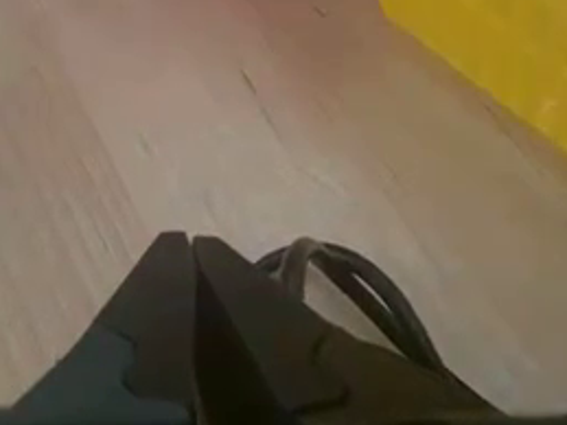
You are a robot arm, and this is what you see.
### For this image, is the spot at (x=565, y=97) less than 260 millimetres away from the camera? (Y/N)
Y

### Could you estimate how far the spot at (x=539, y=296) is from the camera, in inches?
It's 5.9 inches away.

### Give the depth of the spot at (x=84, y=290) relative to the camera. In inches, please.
5.9 inches from the camera.

